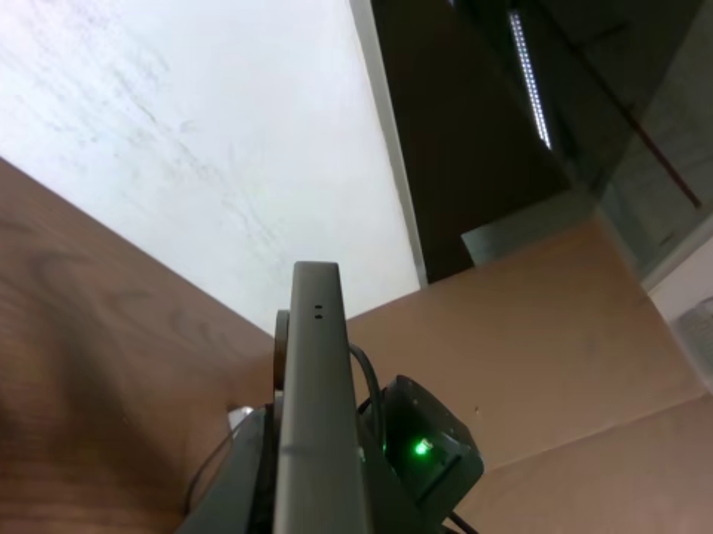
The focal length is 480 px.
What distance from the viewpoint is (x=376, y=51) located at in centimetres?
48.3

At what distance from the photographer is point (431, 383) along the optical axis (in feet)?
3.38

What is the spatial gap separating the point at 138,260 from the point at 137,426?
0.758 feet

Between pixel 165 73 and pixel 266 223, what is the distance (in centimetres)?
28.6

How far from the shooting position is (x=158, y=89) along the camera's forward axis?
0.43 meters

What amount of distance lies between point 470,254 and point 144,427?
770 millimetres

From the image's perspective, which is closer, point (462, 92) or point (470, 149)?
point (462, 92)

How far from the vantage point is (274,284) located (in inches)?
33.94

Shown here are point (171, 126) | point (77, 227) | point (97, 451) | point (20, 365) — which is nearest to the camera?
point (20, 365)

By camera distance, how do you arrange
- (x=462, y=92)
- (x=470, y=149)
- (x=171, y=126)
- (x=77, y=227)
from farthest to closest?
1. (x=470, y=149)
2. (x=462, y=92)
3. (x=77, y=227)
4. (x=171, y=126)

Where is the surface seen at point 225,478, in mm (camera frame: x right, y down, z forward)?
(-19, 31, 69)

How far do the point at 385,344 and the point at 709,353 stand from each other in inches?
105.46

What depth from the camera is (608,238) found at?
106.5 cm

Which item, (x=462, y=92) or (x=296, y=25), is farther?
(x=462, y=92)

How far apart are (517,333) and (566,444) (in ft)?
0.75

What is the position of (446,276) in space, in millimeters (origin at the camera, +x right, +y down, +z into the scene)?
(200, 22, 1108)

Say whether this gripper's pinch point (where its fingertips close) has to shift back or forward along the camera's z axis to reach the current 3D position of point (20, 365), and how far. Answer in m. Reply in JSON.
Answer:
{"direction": "forward", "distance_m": 0.264}

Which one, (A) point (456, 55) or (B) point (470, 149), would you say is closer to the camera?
(A) point (456, 55)

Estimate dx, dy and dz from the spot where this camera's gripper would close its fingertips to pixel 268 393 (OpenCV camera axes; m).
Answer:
(-0.163, 0.210, 0.824)

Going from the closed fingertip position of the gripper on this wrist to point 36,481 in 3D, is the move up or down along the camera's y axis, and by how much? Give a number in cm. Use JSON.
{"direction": "down", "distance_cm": 12.3}

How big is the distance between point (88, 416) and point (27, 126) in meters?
0.27

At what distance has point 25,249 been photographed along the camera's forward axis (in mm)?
414

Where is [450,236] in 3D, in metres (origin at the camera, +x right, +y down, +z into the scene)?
(0.189, -0.062, 1.000)

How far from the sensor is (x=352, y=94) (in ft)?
1.71

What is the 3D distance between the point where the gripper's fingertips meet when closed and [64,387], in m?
0.40

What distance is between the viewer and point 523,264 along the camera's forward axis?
1081 millimetres

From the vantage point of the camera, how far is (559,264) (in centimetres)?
106.5
